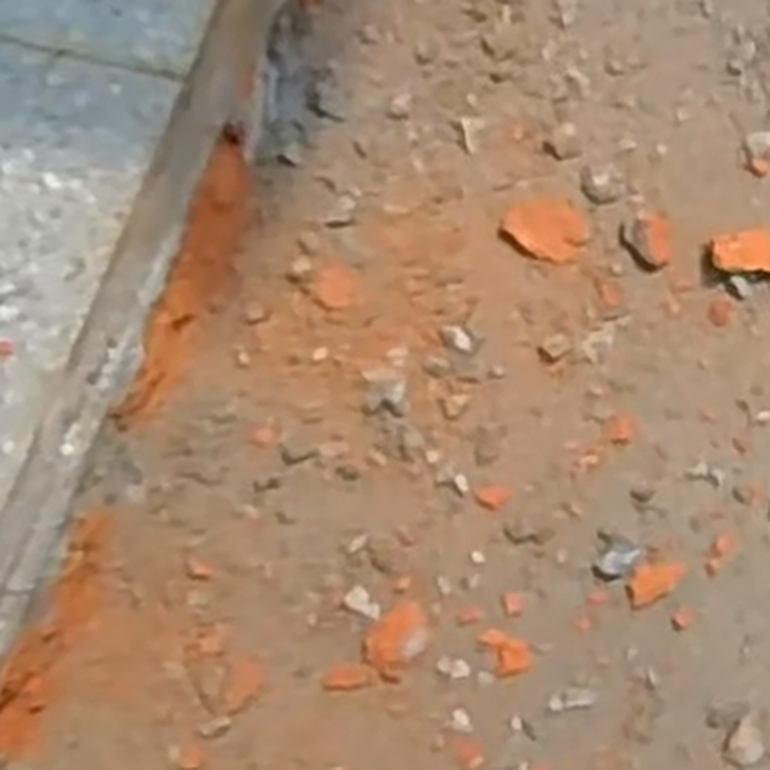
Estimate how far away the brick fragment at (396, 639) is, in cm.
55.6
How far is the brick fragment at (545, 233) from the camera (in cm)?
60.7
